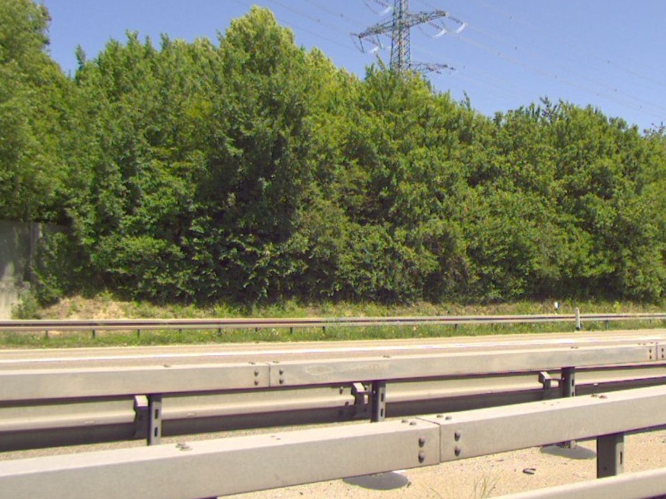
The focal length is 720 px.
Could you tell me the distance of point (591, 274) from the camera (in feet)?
141

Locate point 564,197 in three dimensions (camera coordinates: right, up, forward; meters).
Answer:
(13.64, 2.91, 41.50)

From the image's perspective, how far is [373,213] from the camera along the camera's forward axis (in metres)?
33.1

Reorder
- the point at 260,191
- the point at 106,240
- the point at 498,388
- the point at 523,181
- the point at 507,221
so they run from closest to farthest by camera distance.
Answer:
the point at 498,388 → the point at 106,240 → the point at 260,191 → the point at 507,221 → the point at 523,181

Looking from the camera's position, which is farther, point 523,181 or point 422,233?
point 523,181

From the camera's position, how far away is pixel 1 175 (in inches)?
929

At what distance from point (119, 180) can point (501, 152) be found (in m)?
21.3

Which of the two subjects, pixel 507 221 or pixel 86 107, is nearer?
pixel 86 107

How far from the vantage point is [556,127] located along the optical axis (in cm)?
4296

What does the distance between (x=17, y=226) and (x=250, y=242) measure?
8.11 meters

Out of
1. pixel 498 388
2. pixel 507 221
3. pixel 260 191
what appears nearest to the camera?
pixel 498 388

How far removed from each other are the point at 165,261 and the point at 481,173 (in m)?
19.0

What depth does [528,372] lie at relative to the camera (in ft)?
21.6

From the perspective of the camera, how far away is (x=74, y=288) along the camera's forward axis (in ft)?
87.1

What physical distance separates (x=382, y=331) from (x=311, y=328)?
2880 millimetres

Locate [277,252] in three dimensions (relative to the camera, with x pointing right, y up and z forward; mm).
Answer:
(-2211, -138, 29195)

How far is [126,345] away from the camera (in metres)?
19.5

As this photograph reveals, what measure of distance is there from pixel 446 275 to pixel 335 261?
682cm

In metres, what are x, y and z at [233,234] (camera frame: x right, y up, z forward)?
(-3.76, 0.54, 27.36)

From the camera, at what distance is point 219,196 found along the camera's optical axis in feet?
91.3

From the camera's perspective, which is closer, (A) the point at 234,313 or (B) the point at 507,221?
(A) the point at 234,313

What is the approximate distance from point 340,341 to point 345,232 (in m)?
11.0

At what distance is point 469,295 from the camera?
117 ft
